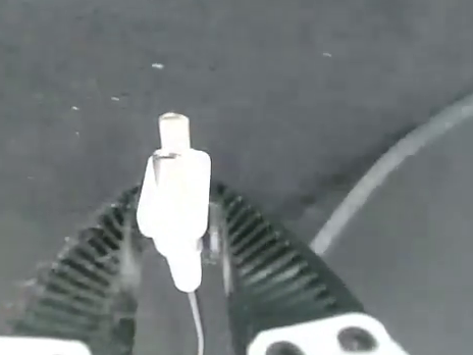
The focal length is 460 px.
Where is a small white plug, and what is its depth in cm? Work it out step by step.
Position in the image: (174, 190)
Endpoints: (140, 198), (208, 206)
Span in pixels = sqrt((208 - 140)**2 + (206 - 198)**2) = 68 px
Real span ~ 1.7 cm
Depth = focal length * real span / span in pixels = 460 * 1.7 / 68 = 11.5 cm
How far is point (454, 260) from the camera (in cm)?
18.2
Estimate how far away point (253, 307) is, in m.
0.086
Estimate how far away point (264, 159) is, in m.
0.159
